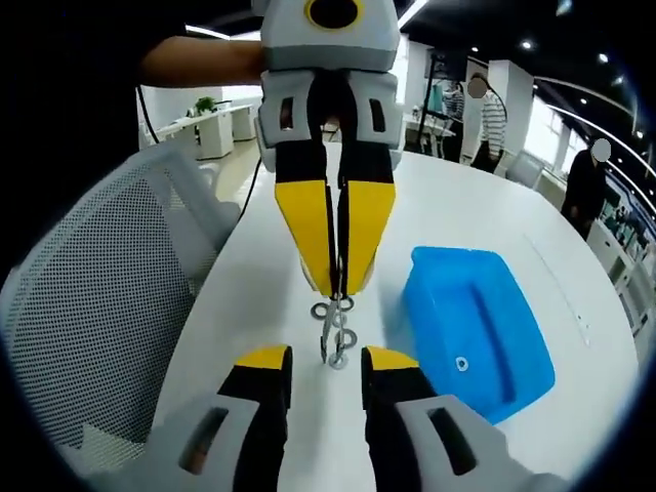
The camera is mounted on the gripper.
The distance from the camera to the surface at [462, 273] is 21 centimetres.
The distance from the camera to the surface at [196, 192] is 24 centimetres.
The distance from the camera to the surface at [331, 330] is 18 centimetres.
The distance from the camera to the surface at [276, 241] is 27 centimetres.
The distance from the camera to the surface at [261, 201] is 35 centimetres.
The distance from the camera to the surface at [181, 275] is 21 centimetres.
